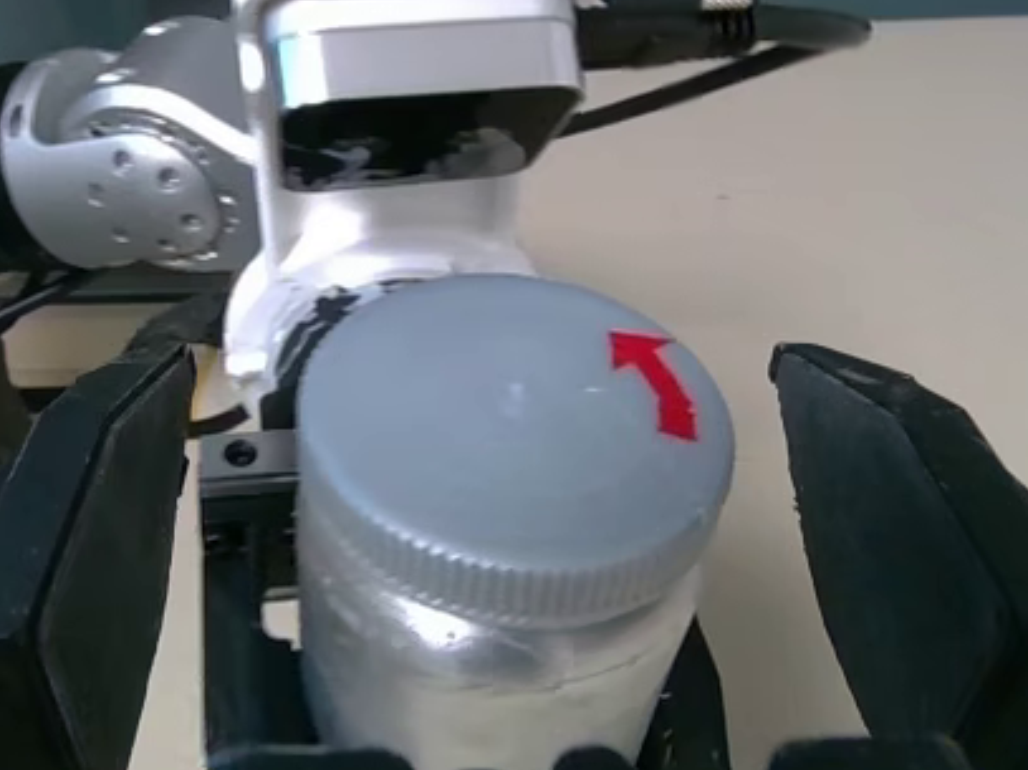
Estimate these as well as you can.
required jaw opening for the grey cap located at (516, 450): 4 centimetres
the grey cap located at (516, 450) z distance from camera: 10 centimetres
